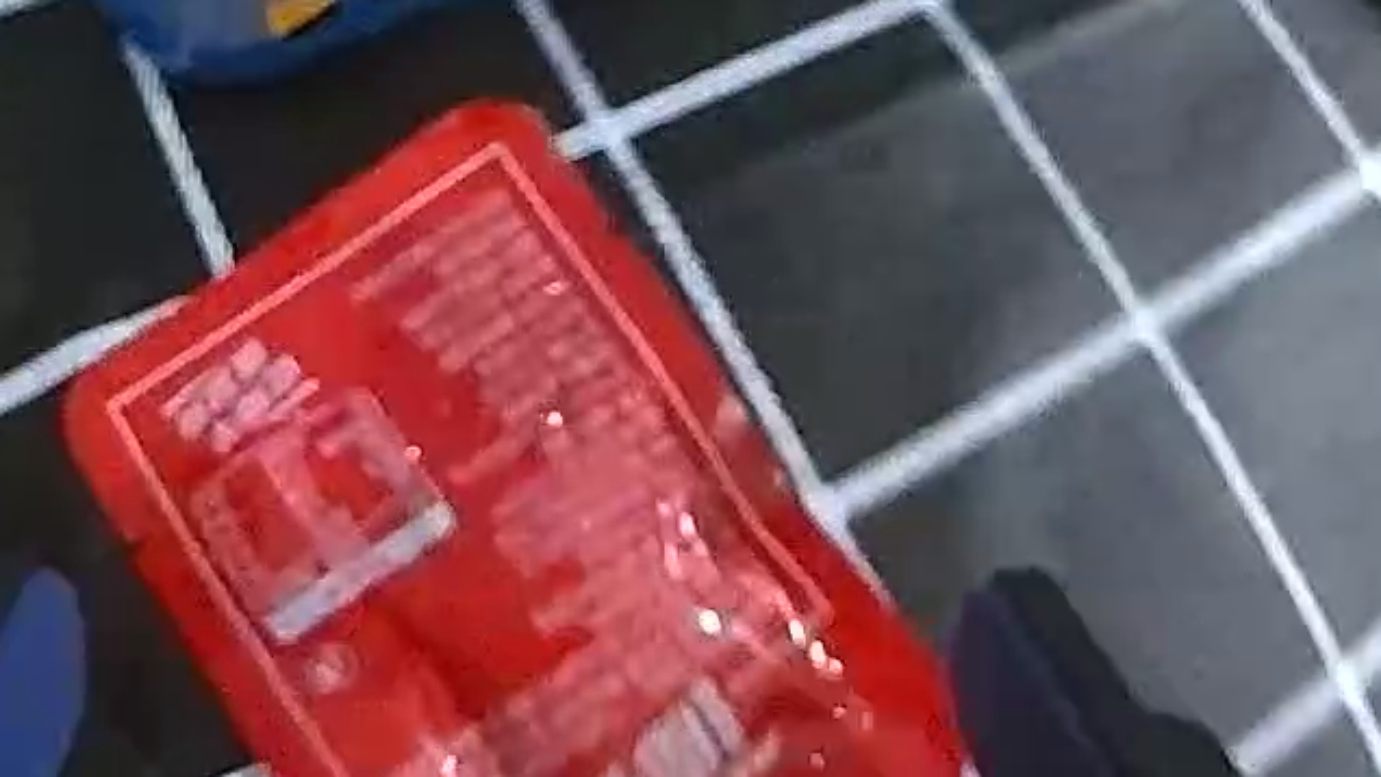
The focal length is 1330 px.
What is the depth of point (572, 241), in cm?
14.3
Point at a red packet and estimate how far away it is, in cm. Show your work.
Position in the image: (441, 489)
Edge pixels: (269, 768), (748, 422)
Size in the image = √((748 − 269)² + (768 − 422)²) = 591 px
Real size ≈ 6.0 cm
Distance = focal length × real size ÷ size in the image = 1330 × 6.0 ÷ 591 = 13.5 cm
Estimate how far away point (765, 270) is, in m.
0.147
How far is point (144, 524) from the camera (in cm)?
13.2
